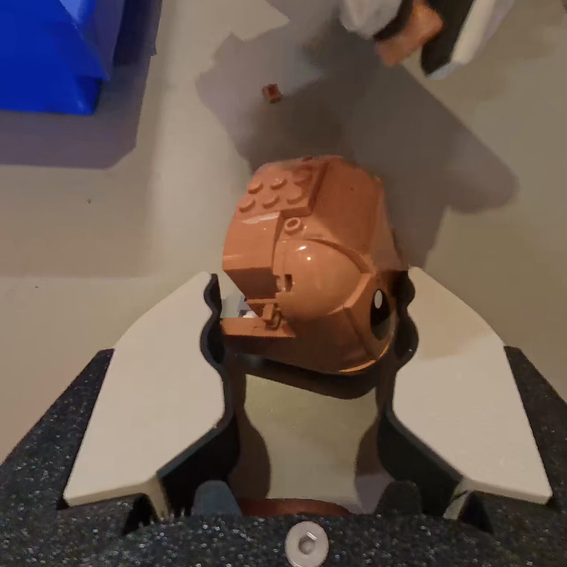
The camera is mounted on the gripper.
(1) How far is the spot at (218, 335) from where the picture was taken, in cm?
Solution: 10.6 centimeters
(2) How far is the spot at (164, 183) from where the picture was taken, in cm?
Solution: 18.2 centimeters
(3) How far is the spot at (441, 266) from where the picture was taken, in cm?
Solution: 16.9 centimeters
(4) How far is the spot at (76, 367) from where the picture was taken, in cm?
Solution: 14.8 centimeters
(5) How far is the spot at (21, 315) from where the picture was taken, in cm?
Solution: 15.5 centimeters
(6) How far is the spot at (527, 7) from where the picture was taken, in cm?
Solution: 24.6 centimeters
